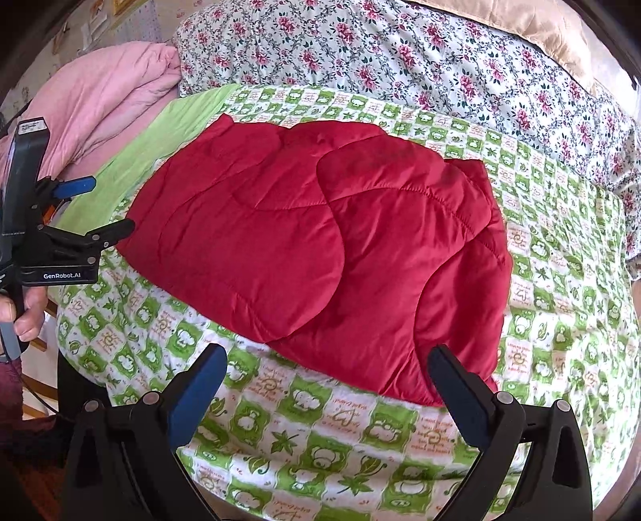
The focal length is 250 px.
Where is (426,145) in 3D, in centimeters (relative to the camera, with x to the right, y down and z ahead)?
(20.3, -25.9, 41.4)

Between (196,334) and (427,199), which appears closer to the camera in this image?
(427,199)

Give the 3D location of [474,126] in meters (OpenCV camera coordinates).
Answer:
(0.324, -0.321, 0.388)

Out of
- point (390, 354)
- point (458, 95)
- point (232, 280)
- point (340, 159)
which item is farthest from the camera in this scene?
point (458, 95)

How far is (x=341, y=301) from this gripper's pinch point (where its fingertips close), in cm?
5.1

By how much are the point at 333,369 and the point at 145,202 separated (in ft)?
1.065

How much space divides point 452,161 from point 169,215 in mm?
357

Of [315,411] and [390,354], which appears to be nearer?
[390,354]

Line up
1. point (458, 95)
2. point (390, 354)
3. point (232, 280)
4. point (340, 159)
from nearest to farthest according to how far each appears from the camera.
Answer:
point (390, 354) < point (232, 280) < point (340, 159) < point (458, 95)

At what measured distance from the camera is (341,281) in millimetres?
182

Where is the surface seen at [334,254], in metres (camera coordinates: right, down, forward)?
(0.007, -0.016, 0.188)

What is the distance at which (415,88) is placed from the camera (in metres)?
0.408

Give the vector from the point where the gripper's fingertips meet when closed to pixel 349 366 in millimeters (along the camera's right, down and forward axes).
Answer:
(16, 27, 34)

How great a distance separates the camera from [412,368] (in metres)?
0.153

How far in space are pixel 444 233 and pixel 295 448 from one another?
8.92 inches

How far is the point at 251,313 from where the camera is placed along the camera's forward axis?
18.9cm

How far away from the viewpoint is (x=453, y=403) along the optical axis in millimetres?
76

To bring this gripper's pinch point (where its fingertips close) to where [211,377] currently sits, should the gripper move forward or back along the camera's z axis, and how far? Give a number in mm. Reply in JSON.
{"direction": "back", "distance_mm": 41}

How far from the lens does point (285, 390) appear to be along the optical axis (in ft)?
0.692

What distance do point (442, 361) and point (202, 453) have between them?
207mm

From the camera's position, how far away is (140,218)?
0.831 ft

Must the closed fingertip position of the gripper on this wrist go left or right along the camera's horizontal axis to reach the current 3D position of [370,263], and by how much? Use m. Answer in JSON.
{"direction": "right", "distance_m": 0.032}

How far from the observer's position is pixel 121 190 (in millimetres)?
413

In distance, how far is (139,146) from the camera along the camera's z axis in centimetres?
51.4

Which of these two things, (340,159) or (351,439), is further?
(340,159)

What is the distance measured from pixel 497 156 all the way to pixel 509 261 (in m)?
0.350

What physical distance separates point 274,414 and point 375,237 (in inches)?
6.99
